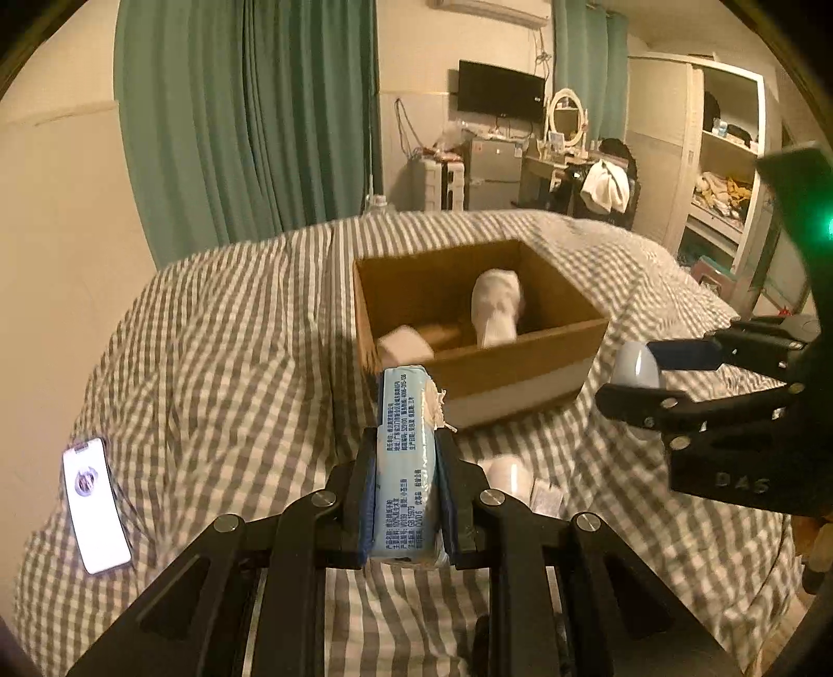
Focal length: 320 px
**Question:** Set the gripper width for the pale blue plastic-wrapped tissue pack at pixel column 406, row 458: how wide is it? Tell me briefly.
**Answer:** 2 centimetres or so.

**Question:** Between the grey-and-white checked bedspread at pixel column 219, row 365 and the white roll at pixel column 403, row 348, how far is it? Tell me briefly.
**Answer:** roughly 19 centimetres

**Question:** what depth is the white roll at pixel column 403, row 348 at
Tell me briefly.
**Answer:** About 28 centimetres.

